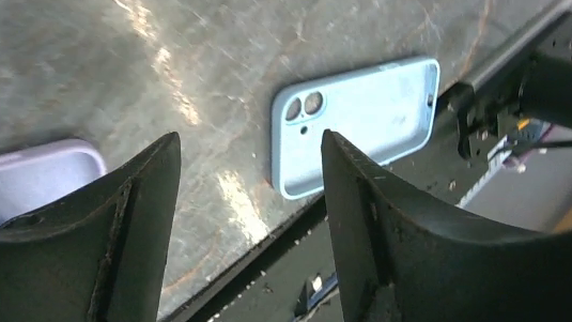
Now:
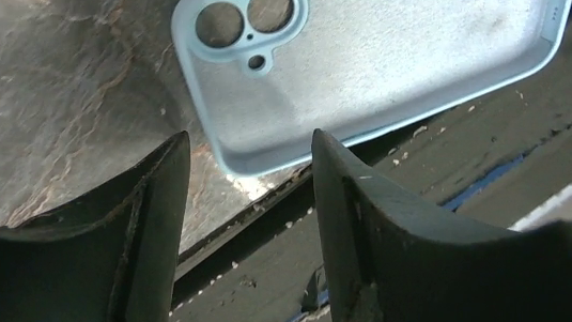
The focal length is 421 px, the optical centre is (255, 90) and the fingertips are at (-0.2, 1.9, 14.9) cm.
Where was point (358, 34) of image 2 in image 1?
[347, 119]
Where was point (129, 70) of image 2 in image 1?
[245, 129]
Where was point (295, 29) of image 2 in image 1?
[321, 114]
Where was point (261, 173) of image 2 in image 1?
[302, 195]
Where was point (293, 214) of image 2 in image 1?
[300, 233]
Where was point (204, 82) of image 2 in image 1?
[281, 139]
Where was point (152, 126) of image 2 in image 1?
[246, 163]
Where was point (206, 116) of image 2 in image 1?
[278, 159]
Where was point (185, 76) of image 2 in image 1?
[272, 134]
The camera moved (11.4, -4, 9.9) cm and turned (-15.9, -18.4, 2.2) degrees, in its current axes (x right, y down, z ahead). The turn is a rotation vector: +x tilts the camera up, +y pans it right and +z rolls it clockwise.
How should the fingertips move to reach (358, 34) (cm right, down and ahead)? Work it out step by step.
In image 1: (347, 119)
Lens distortion: small
Without the rotation = (347, 119) rotated by (15.9, 18.4, -2.2) degrees = (509, -12)
Disparity in x = 509 − 358 = 151 px
Pixels from centre = 509 − 255 = 254 px
Depth = (focal length × move right − pixels from centre × move ahead) / disparity = (421 × 11.4 − 254 × 9.9) / 151 = (4799.4 − 2514.6) / 151 = 2284.8 / 151 = 15.1 cm
Right of the camera = (x − centre x) × depth / focal length = (358 − 255) × 15.1 / 421 = 3.7 cm
Down from the camera = (y − centre y) × depth / focal length = (34 − 90) × 15.1 / 421 = -2.0 cm
Offset = (right, down, depth) − fingertips = (3.7, -2.0, 15.1) − (-0.2, 1.9, 14.9) = (3.9, -3.9, 0.2) cm
Between the fingers? no
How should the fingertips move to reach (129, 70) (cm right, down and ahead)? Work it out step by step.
In image 1: (245, 129)
Lens distortion: small
Without the rotation = (245, 129) rotated by (15.9, 18.4, -2.2) degrees = (385, 7)
Disparity in x = 385 − 129 = 256 px
Pixels from centre = 385 − 255 = 130 px
Depth = (focal length × move right − pixels from centre × move ahead) / disparity = (421 × 11.4 − 130 × 9.9) / 256 = (4799.4 − 1287) / 256 = 3512.4 / 256 = 13.7 cm
Right of the camera = (x − centre x) × depth / focal length = (129 − 255) × 13.7 / 421 = -4.1 cm
Down from the camera = (y − centre y) × depth / focal length = (70 − 90) × 13.7 / 421 = -0.7 cm
Offset = (right, down, depth) − fingertips = (-4.1, -0.7, 13.7) − (-0.2, 1.9, 14.9) = (-3.9, -2.6, -1.2) cm
Between the fingers? no
